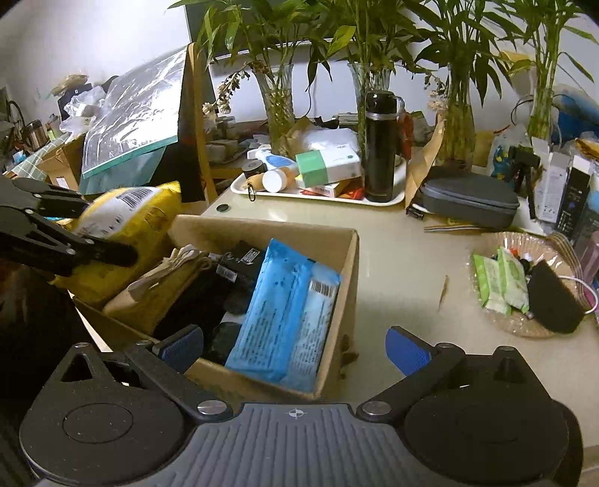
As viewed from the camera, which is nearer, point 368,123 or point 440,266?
point 440,266

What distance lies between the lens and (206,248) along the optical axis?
0.337 meters

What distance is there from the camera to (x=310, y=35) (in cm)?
52.6

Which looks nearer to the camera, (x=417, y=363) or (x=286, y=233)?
(x=417, y=363)

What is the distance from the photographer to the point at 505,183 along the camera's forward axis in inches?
18.20

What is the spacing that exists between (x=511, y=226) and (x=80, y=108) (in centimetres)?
148.8

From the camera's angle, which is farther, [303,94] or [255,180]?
[303,94]

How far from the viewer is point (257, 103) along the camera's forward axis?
123.8 centimetres

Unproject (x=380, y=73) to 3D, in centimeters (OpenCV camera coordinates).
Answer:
(19.4, -42.4, 51.3)

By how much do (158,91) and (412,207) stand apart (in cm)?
85.3

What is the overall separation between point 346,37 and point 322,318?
0.529 meters

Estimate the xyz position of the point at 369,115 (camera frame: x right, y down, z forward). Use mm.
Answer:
(144, -280, 480)

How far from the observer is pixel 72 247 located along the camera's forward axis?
0.520 feet

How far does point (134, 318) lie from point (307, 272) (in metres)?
0.166

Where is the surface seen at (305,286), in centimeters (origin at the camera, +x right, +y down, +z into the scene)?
(1.0, 2.3, 25.8)

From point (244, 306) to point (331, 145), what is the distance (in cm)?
54.2

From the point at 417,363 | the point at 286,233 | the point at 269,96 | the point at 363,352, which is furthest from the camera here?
the point at 269,96

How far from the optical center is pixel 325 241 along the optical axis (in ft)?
0.910

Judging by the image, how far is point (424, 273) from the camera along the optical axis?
0.430 meters

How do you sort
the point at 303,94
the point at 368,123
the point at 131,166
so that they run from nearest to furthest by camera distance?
the point at 368,123
the point at 131,166
the point at 303,94

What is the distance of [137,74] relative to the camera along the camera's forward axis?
0.787 meters

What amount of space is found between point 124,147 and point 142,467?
38.25 inches

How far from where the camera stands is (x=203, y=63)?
77.5 cm
